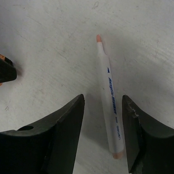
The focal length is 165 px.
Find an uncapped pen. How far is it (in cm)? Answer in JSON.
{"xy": [110, 97], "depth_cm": 15.2}
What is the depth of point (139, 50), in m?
0.146
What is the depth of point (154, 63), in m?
0.143
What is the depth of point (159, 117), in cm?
14.3
